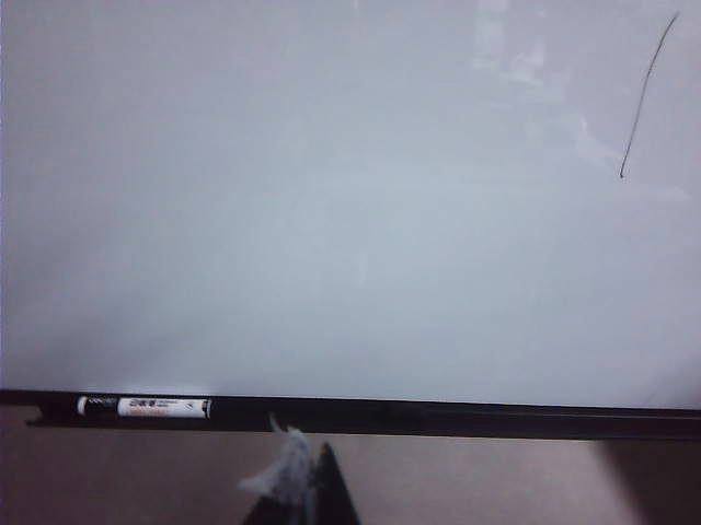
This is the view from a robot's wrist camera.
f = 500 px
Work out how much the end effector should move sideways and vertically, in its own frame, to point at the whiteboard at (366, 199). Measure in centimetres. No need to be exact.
right 1 centimetre, down 6 centimetres
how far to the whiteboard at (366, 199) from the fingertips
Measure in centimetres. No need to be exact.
30 centimetres
